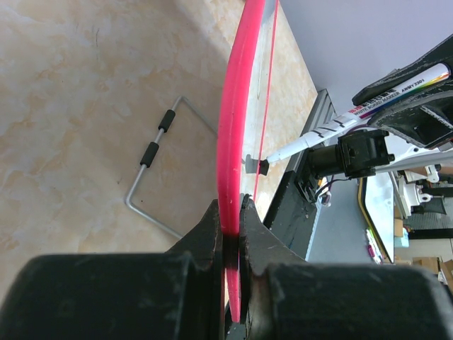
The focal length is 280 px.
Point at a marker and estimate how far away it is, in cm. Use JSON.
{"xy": [436, 74], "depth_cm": 16.8}
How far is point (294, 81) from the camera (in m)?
0.64
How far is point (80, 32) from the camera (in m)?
0.24
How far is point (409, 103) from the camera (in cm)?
16.7
